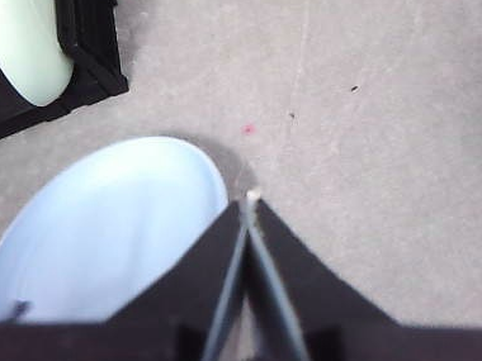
Which way and how far, horizontally and vertically, to line the fingers up with the plate seen at (100, 238)? I need it in cm. Roughly is fine. Just the number. Positive means left and up.
[+12, -19]
Still short of the plate seen at (100, 238) after the jaws advance 18 centimetres straight ahead? True or false?
True
